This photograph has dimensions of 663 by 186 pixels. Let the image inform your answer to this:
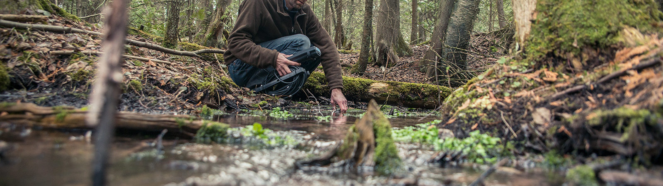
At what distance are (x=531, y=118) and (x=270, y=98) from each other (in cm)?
385

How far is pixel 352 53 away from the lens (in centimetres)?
1220

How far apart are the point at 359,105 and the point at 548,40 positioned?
3.59 metres

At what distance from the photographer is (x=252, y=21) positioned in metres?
4.62

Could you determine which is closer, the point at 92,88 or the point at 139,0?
the point at 92,88

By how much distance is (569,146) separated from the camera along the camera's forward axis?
2.09 m

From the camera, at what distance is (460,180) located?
172 centimetres

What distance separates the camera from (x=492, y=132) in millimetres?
2588

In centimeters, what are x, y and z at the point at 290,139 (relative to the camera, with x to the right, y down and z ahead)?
(-32, 36, 261)

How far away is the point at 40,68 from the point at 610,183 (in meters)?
5.37

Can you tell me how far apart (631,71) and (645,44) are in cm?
30

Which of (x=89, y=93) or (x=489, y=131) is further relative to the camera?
(x=89, y=93)

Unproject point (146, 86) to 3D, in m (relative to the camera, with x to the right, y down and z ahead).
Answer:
(-2.44, -0.08, 4.45)

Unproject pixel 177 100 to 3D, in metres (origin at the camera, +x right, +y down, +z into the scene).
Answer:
(-2.02, 0.10, 4.43)

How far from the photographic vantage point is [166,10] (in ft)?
50.4

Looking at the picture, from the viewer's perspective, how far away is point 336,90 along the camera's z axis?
16.5 ft

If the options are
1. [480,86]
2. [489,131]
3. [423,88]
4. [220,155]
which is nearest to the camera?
[220,155]

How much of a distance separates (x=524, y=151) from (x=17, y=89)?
4.96 meters

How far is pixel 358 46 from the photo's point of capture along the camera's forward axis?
69.9 ft

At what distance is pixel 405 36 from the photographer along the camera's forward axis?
2225 centimetres

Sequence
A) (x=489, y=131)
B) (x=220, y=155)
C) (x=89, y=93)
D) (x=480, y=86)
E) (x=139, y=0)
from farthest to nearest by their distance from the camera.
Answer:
(x=139, y=0) → (x=89, y=93) → (x=480, y=86) → (x=489, y=131) → (x=220, y=155)

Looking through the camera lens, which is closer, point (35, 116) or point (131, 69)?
point (35, 116)

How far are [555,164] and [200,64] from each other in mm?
5532
